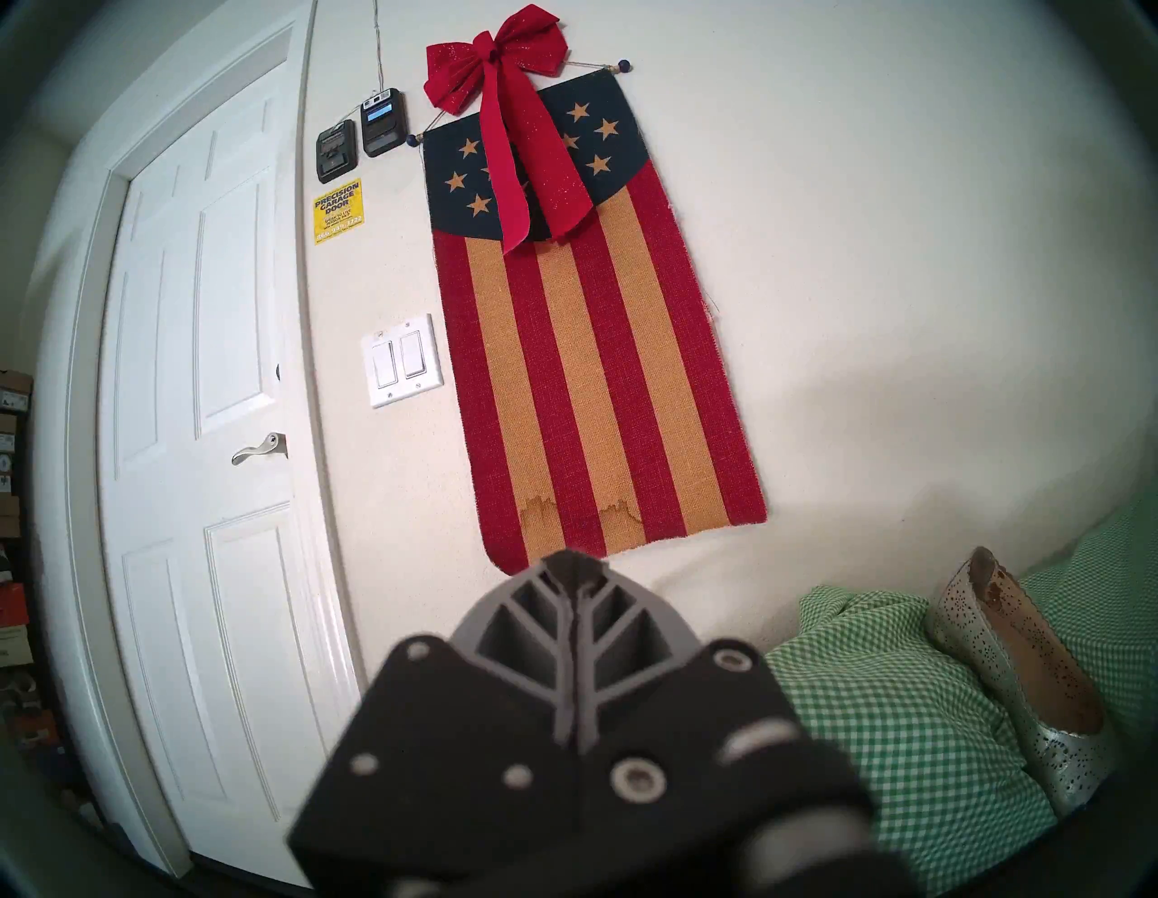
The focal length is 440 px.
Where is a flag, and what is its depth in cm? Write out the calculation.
Pixel: (600, 422)
Edge pixels: (451, 358), (699, 290)
Size in pixels = sqrt((699 - 451)**2 + (358 - 290)**2) = 257 px
Actual size ~ 34.1 cm
Distance from the camera = focal length * actual size / size in pixels = 440 * 34.1 / 257 = 58.4 cm
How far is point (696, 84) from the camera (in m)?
0.599
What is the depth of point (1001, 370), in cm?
47.1
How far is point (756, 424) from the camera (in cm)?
52.5
